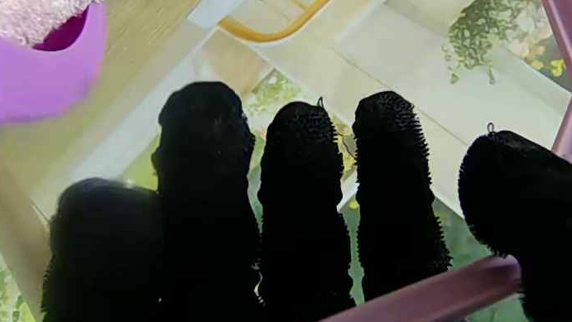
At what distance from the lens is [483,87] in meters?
0.359

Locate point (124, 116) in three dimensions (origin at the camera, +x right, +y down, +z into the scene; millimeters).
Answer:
(-156, -45, 458)

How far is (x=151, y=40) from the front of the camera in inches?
16.12

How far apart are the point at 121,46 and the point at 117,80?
3.9 cm

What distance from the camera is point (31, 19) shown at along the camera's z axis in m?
0.104

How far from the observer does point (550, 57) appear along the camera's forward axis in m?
0.345

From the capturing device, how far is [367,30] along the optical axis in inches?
15.96

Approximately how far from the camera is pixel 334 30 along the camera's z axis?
1.365 ft

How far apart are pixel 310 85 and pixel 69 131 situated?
0.217 m

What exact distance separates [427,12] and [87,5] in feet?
1.106

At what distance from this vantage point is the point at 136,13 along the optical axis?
37.4 cm

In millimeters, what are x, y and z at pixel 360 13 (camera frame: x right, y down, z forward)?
(70, -139, 412)

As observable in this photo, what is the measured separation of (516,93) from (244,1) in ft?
0.904

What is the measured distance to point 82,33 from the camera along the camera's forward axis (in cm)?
11.5

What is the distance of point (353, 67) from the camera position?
0.401 m

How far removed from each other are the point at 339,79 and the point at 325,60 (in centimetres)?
2.5

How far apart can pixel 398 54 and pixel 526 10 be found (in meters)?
0.113

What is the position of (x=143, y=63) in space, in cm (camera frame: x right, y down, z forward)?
(-12.8, -9.0, 42.2)
